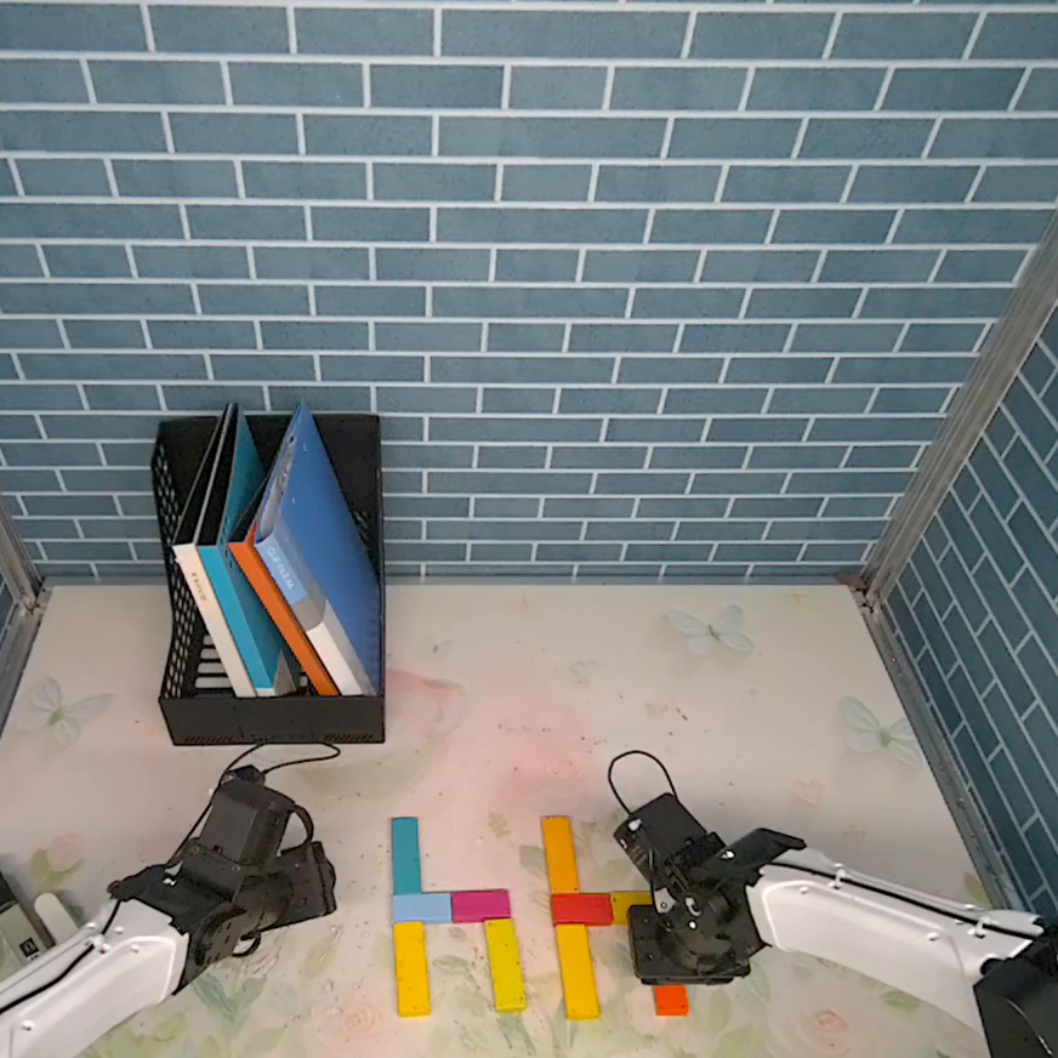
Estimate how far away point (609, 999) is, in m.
0.878
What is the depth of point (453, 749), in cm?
106.6
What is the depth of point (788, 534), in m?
1.220
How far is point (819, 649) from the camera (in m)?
1.180
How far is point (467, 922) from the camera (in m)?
0.925
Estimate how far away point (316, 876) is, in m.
0.811
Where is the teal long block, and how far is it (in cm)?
(407, 848), 98.1 cm
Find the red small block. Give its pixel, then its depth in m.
(566, 909), 0.937 m
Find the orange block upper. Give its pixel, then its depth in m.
(559, 846), 0.980 m
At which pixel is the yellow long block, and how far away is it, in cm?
(411, 954), 89.8 cm
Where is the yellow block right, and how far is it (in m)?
(576, 963), 0.895 m
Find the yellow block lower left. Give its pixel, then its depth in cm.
(506, 976), 88.5 cm
